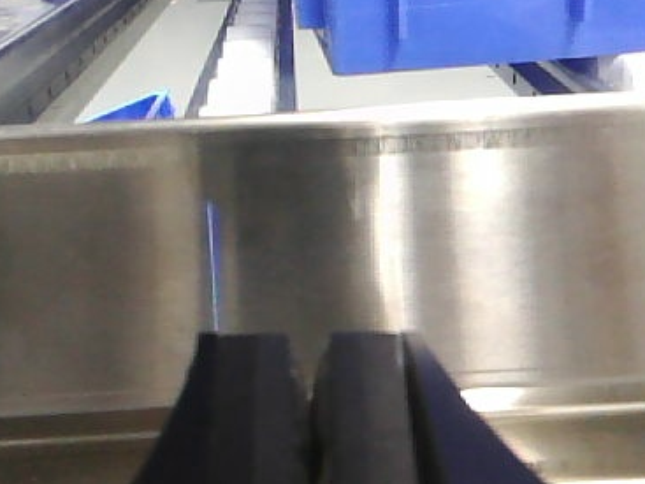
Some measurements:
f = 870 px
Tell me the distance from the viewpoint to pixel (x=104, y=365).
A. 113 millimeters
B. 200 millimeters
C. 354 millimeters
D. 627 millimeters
B
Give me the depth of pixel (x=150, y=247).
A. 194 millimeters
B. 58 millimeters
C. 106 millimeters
A
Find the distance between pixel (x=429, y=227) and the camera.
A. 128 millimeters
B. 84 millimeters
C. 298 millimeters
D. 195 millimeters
D
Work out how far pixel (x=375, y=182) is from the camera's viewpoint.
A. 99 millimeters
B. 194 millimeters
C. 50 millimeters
B
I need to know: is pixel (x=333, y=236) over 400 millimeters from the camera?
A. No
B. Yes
A
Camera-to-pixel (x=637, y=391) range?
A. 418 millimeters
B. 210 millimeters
B
